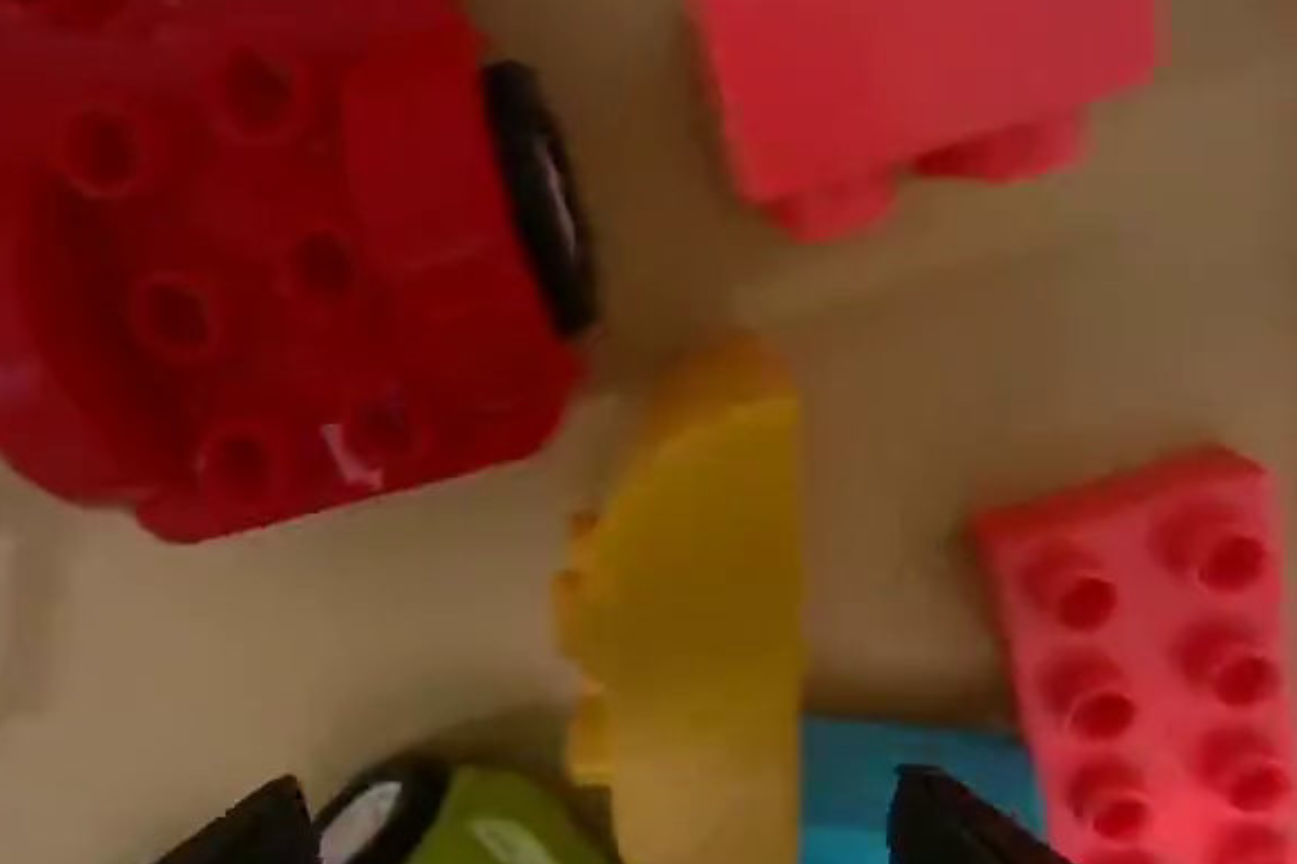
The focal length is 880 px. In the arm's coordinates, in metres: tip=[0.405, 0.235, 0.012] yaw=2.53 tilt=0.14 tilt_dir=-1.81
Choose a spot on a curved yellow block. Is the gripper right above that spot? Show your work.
Curved yellow block: pixel (706, 653)
Going straight down, the gripper lands at: (606, 814)
Error right in the image ~ 0.010 m
Error up in the image ~ 0.020 m
Image right, in the arm's axes = (cos(yaw), sin(yaw)) = (cos(2.53), sin(2.53)) = (-0.819, 0.574)
Image up, in the arm's axes = (-sin(yaw), cos(yaw)) = (-0.574, -0.819)
Move = error right * image right + error up * image up = 0.010 * (-0.819, 0.574) + 0.020 * (-0.574, -0.819) = (-0.020, -0.011) m
Goal = tip + move = (0.405, 0.235) + (-0.020, -0.011) = (0.385, 0.224) m
Length of the move = sqrt((-0.020)**2 + (-0.011)**2) = 0.023 m
Lined up (within 0.02 m)? 0.023 >= 0.02, so no
